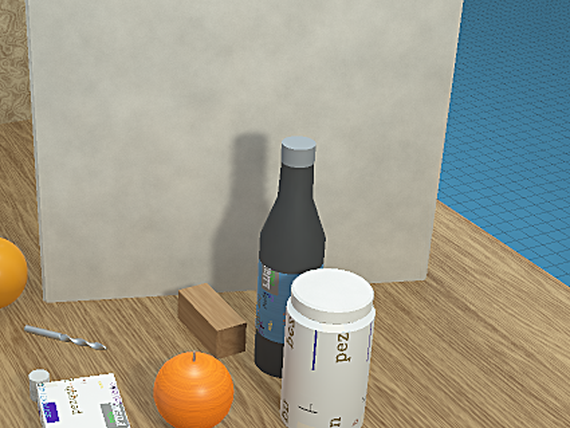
> What distance separates the box seen at (83,419) from the camera? [metres]
0.896 metres
> Depth comparison between the jar seen at (326,354) and point (242,157): which is farther?
point (242,157)
> How far off is the bottle seen at (286,250) from whoever took this picture? [metres]
0.946 metres
> Are the camera and point (208,180) separated by more than 2 metres? (Y/N)
N
> What's the range from the camera to the block seen at (212,321)? [metres]
1.028 metres
> Of the two, point (542,252) and point (73,232), which is closest to the camera?
point (73,232)
> Please tell me the depth of point (193,90) as seen from the camera. [metres]
1.027 metres
> For this image, determine the depth of point (388,271). [metres]
1.173 metres
